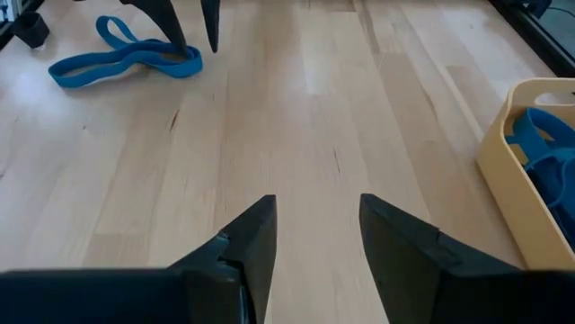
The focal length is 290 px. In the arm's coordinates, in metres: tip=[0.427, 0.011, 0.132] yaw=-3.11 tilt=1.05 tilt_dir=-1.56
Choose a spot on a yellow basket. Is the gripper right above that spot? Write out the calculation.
Yellow basket: at (548, 253)
Spot straight below the gripper: (293, 300)
Gap right in the image ≈ 0.180 m
Gap up in the image ≈ 0.025 m
Image right, in the arm's axes = (cos(yaw), sin(yaw)) = (cos(-3.11), sin(-3.11)) = (-1.000, -0.032)
Image up, in the arm's axes = (-sin(yaw), cos(yaw)) = (0.032, -1.000)
Move = gap right × image right + gap up × image up = 0.180 × (-1.000, -0.032) + 0.025 × (0.032, -1.000) = (-0.179, -0.031) m
Target = tip + move = (0.427, 0.011) + (-0.179, -0.031) = (0.248, -0.020) m
Length of the move = √((-0.179)² + (-0.031)²) = 0.182 m
Lined up (within 0.02 m)? 0.182 ≥ 0.02, so no
